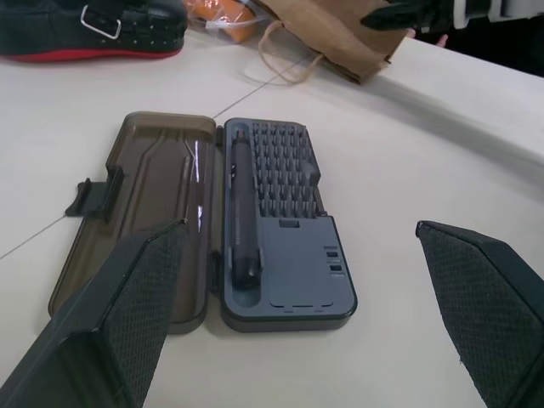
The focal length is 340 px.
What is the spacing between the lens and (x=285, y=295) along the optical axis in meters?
0.189

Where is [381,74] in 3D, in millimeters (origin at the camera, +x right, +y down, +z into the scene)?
(157, -188, 478)

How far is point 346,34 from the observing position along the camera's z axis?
18.08 inches

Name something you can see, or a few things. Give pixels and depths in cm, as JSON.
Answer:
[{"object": "dark grey-blue bit case", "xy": [286, 260], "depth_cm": 20.5}]

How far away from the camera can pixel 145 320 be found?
7.2 cm

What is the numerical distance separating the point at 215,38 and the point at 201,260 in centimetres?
38.9

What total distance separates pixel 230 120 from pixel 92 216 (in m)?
0.146

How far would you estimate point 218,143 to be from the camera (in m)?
0.295

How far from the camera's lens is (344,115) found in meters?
0.378

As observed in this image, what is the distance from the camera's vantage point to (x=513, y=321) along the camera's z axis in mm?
62

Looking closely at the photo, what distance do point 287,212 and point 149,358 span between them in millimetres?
169

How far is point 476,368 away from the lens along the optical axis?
7.3 centimetres

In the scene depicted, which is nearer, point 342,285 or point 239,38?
point 342,285

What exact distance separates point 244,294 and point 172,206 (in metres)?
0.089

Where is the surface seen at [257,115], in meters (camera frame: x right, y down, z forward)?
(-0.015, -0.095, 0.351)

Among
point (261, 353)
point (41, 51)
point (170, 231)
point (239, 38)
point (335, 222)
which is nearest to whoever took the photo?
point (170, 231)

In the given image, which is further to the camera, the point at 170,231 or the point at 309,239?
the point at 309,239

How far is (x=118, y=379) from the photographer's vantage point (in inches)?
2.40
